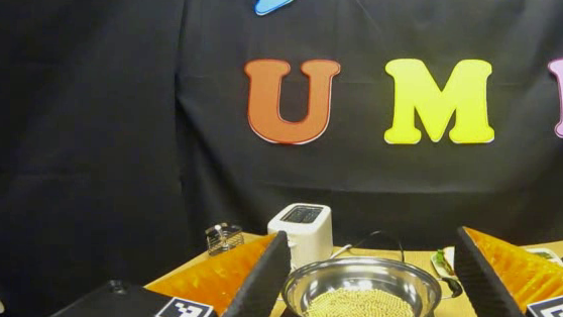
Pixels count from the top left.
Operator: Find the depth of the white toaster. Use m.
Robot: 0.734 m.
Operator: Point to the shiny steel pot.
Robot: (361, 293)
